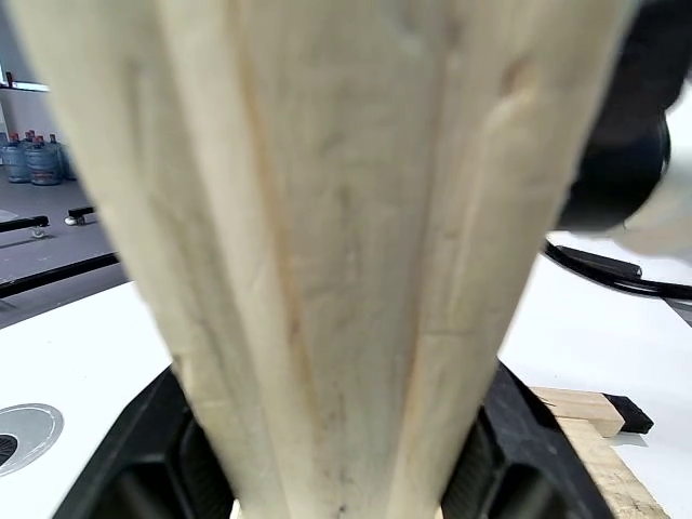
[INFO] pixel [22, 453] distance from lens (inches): 7.9
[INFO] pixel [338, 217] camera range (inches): 1.8
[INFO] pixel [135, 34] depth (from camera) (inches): 2.4
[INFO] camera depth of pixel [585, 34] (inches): 2.4
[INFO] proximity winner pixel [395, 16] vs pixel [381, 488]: pixel [395, 16]
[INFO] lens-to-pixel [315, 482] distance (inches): 2.5
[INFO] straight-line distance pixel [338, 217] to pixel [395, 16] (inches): 1.1
